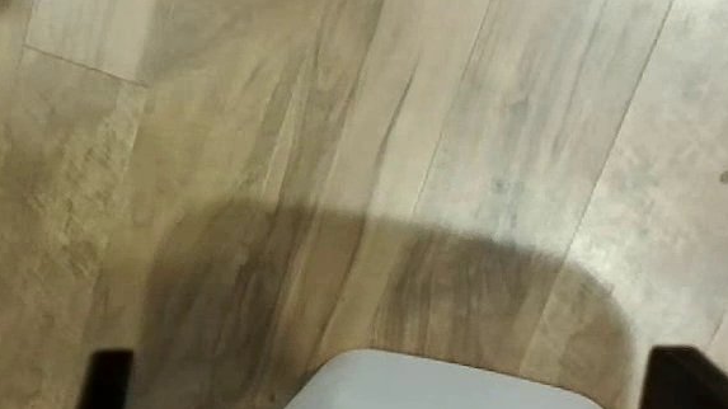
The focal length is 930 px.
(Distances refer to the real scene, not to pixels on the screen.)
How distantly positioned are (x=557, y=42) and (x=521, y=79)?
45mm

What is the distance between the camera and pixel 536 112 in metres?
0.940

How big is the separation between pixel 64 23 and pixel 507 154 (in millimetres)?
484

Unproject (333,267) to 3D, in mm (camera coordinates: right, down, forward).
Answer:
(-33, 66, 981)

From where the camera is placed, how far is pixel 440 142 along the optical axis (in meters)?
0.954

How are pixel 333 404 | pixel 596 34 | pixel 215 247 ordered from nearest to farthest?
1. pixel 333 404
2. pixel 596 34
3. pixel 215 247

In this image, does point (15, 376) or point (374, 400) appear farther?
point (15, 376)

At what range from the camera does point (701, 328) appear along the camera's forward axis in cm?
94.2

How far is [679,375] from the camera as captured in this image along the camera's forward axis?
0.513 feet

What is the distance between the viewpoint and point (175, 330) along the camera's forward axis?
1.012m

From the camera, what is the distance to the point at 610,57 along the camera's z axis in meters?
0.927

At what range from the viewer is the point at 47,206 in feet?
3.336

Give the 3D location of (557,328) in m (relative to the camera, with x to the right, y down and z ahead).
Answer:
(0.188, 0.125, 0.959)

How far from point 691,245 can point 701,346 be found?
0.098m

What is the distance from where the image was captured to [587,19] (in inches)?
36.41

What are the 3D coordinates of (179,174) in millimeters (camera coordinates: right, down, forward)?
(-198, -33, 992)

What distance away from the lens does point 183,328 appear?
1010mm

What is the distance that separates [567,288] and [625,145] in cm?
14.6

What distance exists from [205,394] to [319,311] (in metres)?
0.164

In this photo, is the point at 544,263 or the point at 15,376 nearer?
the point at 544,263

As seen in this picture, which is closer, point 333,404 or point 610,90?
point 333,404

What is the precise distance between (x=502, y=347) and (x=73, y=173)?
0.496 m

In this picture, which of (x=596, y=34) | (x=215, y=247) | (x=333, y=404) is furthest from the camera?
(x=215, y=247)
